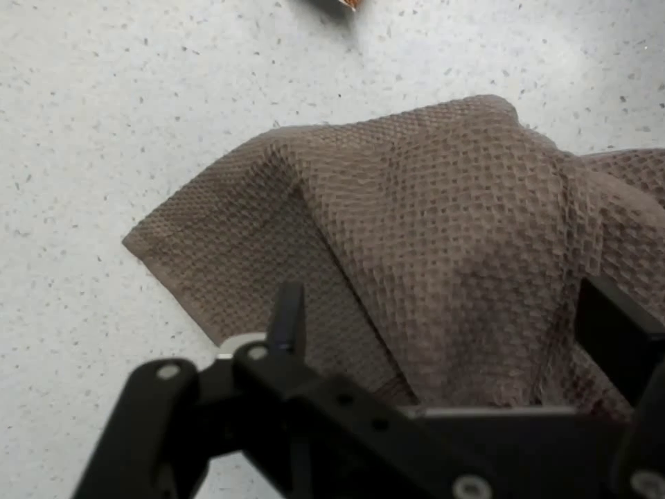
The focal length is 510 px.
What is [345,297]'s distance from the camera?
0.769ft

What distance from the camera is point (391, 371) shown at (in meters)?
0.234

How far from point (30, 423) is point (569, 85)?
0.344m

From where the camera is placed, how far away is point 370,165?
0.218 metres

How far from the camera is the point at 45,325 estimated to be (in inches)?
11.43

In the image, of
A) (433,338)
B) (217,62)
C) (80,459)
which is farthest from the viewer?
(80,459)

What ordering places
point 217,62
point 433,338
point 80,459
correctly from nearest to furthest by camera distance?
point 433,338
point 217,62
point 80,459

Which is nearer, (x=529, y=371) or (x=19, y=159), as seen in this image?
(x=529, y=371)

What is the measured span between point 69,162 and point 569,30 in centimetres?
24.8

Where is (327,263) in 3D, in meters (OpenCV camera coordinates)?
(-0.002, 0.006, 0.233)

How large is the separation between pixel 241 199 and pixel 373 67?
0.087 m

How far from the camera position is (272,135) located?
9.22 inches

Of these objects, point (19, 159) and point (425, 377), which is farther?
point (19, 159)

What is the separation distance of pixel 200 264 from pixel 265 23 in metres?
0.120

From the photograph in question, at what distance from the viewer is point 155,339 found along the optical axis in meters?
0.280

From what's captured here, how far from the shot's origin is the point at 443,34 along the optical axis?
0.225 metres

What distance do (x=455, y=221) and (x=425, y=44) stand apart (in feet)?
0.298

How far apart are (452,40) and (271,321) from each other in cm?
16.0

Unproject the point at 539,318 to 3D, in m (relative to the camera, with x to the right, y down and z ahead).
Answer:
(0.079, 0.026, 0.193)

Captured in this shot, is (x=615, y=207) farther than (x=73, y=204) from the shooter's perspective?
No

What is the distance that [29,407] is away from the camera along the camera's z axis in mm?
305

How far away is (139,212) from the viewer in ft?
0.872

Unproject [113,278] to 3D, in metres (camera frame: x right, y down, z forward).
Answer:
(-0.118, 0.015, 0.277)
